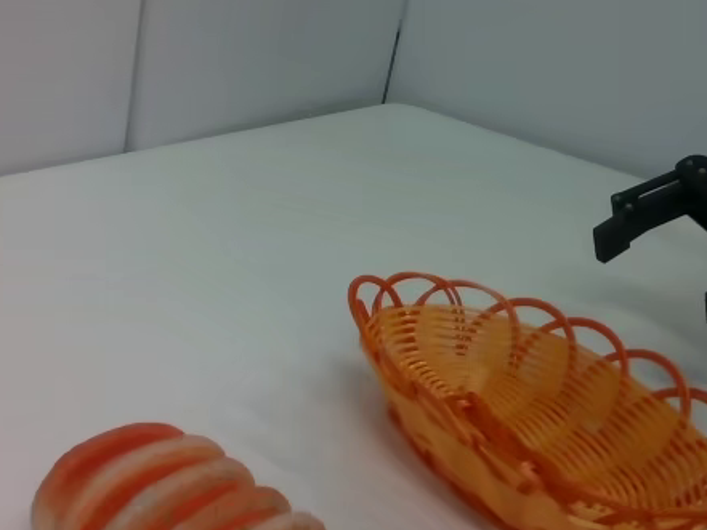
How big is the depth gap between point 627,501 and point 124,513, in mm? Answer: 115
How big is the depth gap between point 193,60 and point 58,359, in mm? Answer: 279
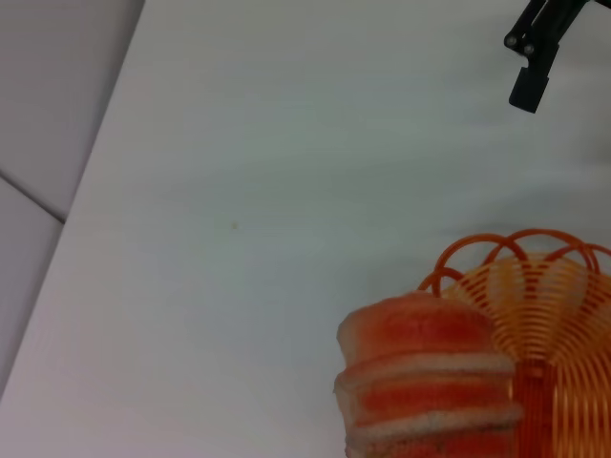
How big is the depth gap between point 114,200 and point 253,427, in mm? Answer: 127
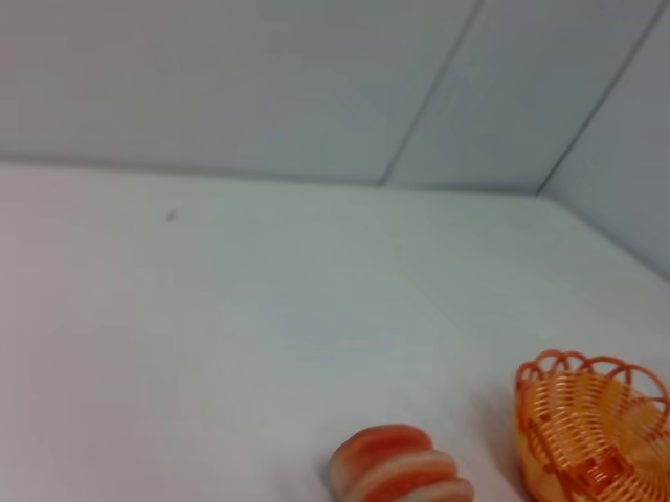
How big is the depth gap between point 314,215 and point 342,479, in mm? Answer: 243
